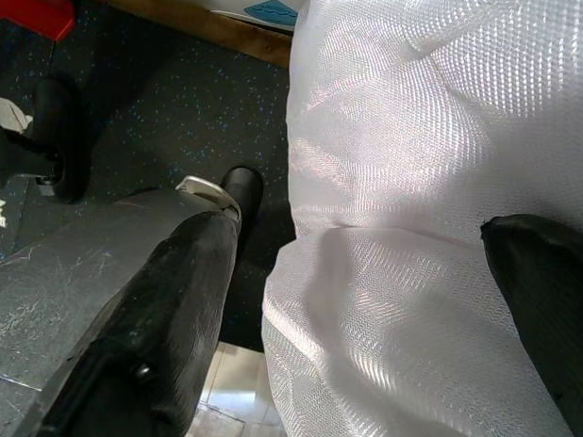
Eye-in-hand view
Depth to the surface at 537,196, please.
8.8 centimetres.
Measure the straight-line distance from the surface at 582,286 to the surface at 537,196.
2.9 centimetres.
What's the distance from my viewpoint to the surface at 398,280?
13.0 centimetres.
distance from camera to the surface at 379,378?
11.0 centimetres.
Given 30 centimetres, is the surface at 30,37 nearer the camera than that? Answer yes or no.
No.
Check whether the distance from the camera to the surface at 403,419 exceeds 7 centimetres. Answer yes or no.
Yes.
